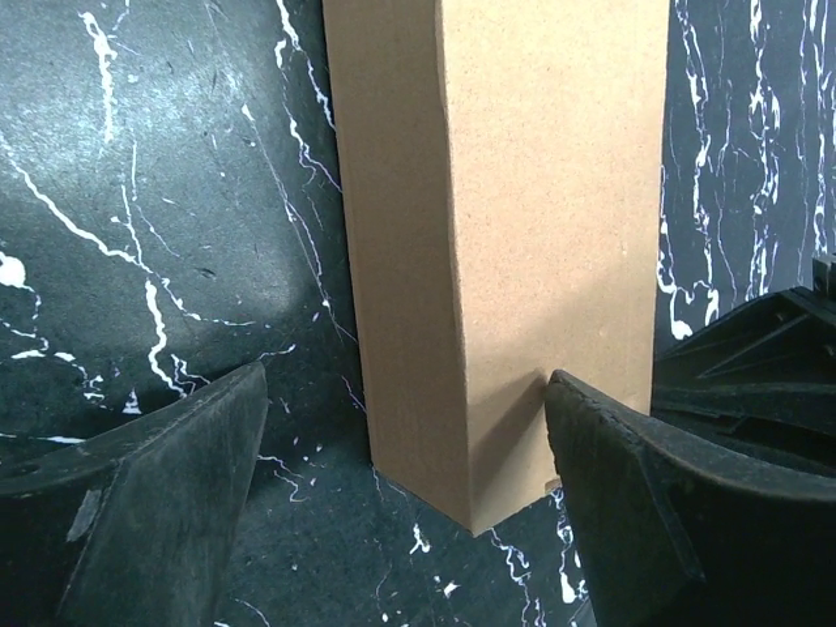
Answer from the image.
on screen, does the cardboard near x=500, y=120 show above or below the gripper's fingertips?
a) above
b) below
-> a
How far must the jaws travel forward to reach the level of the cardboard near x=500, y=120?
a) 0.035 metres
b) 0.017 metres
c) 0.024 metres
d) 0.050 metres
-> a
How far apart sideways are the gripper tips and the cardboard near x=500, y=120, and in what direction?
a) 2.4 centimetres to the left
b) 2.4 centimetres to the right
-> b
